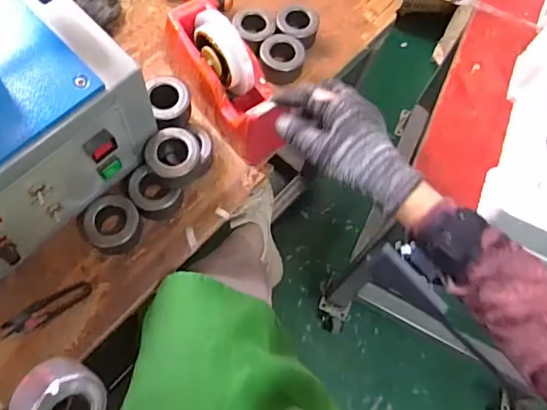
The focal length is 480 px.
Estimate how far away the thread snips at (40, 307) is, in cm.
52.2
